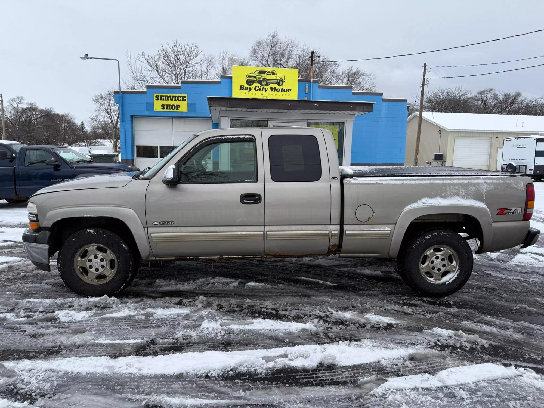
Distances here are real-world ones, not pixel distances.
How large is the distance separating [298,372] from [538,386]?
1748 millimetres

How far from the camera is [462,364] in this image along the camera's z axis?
9.62 ft

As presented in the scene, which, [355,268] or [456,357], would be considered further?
[355,268]

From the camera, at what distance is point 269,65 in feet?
130

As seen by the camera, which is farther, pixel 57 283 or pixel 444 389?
pixel 57 283

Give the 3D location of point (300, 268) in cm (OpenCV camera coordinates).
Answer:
(41, 94, 529)

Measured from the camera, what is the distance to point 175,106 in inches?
728

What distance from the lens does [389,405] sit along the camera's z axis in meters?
2.44

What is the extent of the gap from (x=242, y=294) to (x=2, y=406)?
2.40 m

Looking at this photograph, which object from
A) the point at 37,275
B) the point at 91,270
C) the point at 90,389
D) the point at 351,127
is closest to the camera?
the point at 90,389

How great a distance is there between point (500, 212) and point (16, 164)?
1105cm

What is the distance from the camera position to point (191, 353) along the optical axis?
9.95 feet

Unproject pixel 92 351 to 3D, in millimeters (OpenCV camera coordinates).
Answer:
(-1513, 1245, 3055)

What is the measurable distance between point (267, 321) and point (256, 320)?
0.36ft

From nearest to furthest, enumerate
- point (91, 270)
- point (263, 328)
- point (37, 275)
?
1. point (263, 328)
2. point (91, 270)
3. point (37, 275)

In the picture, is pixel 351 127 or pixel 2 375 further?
pixel 351 127

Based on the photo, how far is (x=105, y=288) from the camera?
408 centimetres

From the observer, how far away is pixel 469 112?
54656 mm

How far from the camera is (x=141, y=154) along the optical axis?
19266 mm

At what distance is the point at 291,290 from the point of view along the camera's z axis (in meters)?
4.45

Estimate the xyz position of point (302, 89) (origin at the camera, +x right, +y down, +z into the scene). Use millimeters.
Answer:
(1541, -5789, 18266)

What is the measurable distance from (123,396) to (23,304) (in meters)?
2.25

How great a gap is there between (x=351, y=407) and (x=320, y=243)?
6.24 ft
